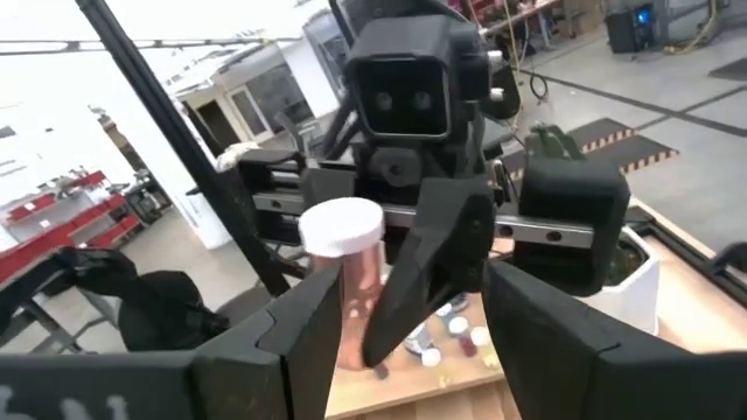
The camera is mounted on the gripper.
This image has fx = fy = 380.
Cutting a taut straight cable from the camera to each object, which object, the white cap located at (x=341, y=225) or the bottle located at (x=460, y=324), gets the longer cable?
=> the bottle
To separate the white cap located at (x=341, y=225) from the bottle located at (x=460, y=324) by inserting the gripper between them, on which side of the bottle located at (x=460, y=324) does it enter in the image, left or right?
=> left
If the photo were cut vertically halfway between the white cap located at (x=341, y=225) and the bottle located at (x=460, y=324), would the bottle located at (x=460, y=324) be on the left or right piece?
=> right
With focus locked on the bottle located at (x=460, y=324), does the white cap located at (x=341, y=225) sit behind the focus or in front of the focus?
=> in front of the focus
